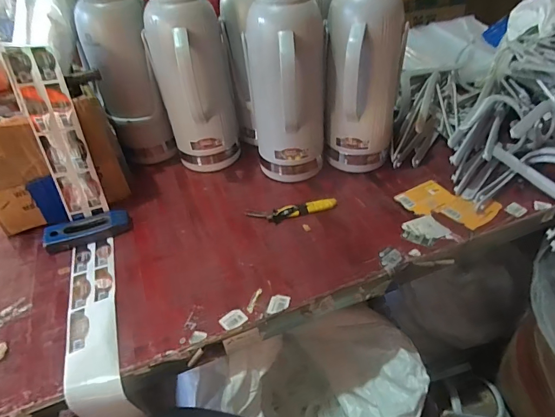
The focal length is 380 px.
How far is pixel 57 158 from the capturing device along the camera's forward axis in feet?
2.107

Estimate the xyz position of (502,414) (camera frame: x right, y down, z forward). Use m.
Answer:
(0.547, 0.498, 0.899)

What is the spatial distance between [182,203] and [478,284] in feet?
2.618

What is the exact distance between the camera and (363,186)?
0.748 m

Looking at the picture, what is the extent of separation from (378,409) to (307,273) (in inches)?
12.67

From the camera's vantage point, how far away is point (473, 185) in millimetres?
720

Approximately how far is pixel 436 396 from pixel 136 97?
96.0 centimetres

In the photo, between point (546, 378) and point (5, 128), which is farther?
point (546, 378)

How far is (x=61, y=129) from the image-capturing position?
0.627 m

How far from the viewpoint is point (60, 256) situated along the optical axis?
66.0 cm

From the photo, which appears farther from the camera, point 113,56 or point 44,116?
point 113,56

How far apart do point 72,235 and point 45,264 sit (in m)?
0.061

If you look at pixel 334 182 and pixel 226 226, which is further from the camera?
pixel 334 182

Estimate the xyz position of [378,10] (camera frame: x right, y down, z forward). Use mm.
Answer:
(160, -311, 593)

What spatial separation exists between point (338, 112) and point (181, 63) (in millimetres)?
288

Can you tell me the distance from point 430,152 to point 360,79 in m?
0.281

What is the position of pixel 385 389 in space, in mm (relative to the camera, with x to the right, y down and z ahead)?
(205, 342, 710)

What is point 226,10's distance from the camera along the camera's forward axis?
28.34 inches

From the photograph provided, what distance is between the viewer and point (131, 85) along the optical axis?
2.454 feet

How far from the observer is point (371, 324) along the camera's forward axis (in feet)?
2.429

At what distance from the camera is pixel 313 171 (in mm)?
782
